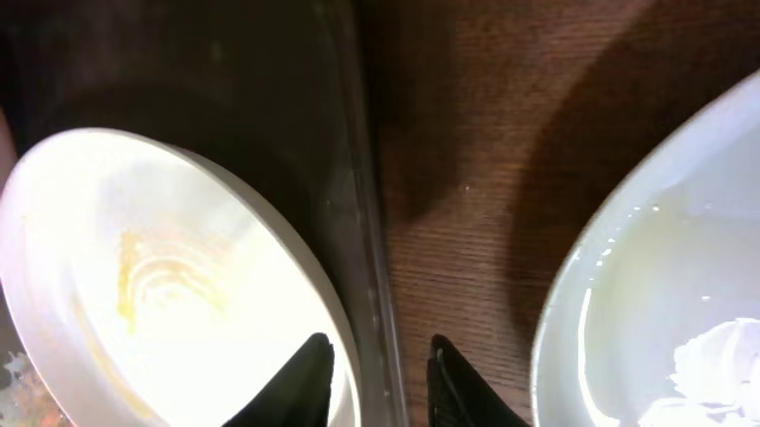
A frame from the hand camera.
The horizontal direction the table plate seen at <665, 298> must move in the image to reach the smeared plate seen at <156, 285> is left.
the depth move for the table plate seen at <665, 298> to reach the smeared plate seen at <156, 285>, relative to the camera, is farther
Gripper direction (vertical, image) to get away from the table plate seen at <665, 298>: down.
